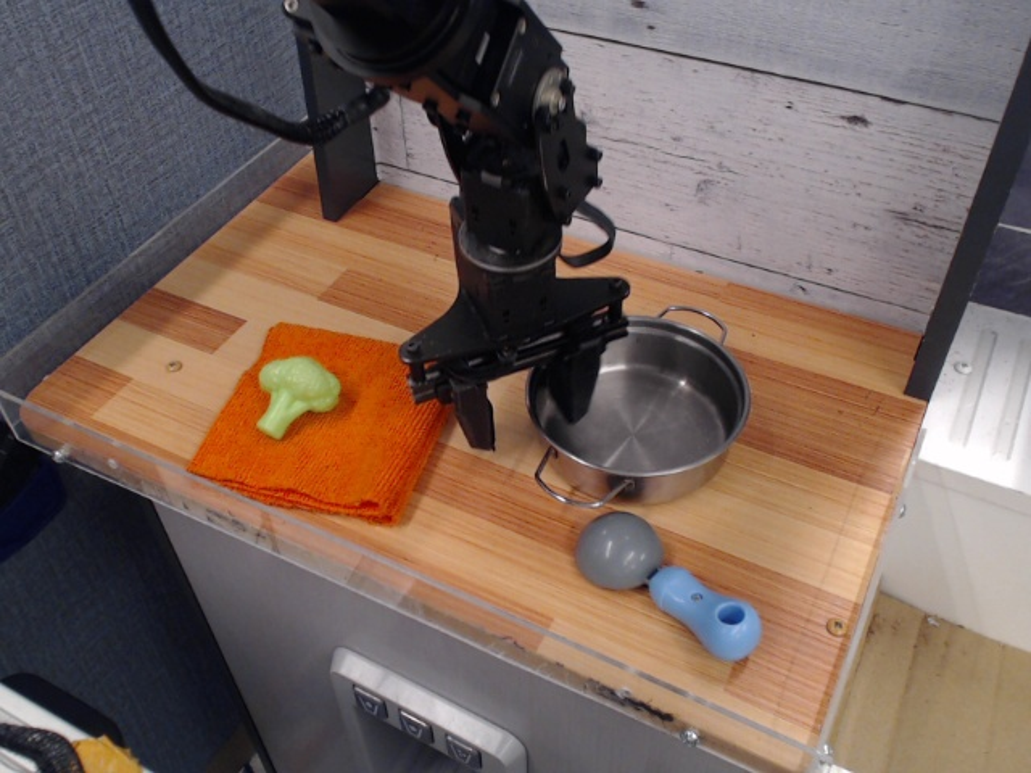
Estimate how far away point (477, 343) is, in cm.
40.1
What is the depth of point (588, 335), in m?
0.422
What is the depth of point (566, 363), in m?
0.436
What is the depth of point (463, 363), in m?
0.409
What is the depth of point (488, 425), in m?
0.431
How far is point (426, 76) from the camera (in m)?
0.258
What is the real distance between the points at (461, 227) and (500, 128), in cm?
7.4
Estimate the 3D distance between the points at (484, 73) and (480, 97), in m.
0.012
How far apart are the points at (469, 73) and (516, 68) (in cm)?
1.9
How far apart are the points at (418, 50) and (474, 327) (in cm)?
16.9
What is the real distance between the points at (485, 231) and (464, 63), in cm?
9.5
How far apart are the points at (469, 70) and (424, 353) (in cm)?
14.2
